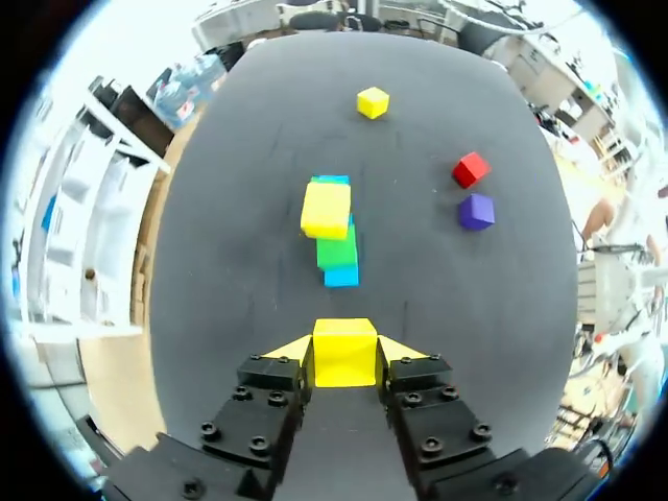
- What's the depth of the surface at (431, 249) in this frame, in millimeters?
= 225
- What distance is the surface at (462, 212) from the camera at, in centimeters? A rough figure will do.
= 23
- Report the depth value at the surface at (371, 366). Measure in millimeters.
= 99
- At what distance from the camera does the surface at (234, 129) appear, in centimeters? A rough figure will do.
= 27
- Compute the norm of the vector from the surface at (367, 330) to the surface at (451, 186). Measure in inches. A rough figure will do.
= 9
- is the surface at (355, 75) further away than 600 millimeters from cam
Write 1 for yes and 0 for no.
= 0
